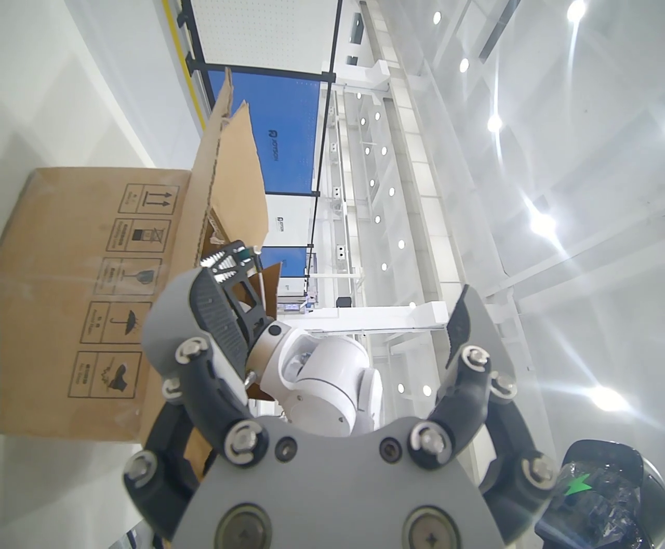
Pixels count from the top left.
How far does the camera sit from pixel x=100, y=283 in feet?
0.6
Next: pixel x=407, y=314 or pixel x=397, y=237, which is closer to the camera?
pixel x=407, y=314
Tell me how much more distant pixel x=299, y=199 is than pixel x=282, y=40. (Unit: feet)
5.1
camera to pixel x=492, y=22 distance pls
(Unit: feet)
12.2
